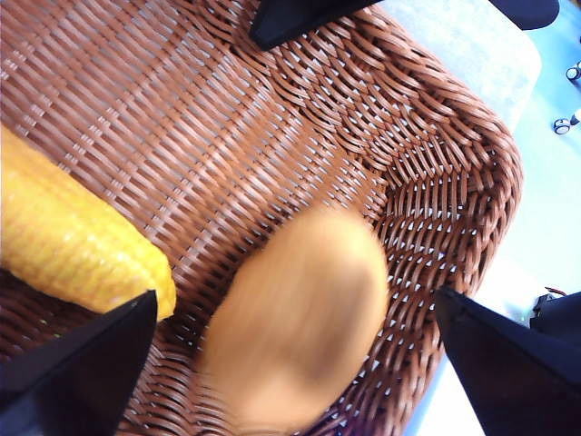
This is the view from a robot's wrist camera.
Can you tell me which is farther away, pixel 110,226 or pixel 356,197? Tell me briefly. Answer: Pixel 356,197 sits farther back.
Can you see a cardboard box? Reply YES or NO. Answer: NO
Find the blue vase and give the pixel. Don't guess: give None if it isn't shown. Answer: None
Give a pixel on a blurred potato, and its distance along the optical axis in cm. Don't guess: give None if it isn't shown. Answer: 295,337, 21.2 cm
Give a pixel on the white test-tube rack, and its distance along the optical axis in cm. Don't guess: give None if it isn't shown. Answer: None
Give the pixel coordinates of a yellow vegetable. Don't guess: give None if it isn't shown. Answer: 73,246
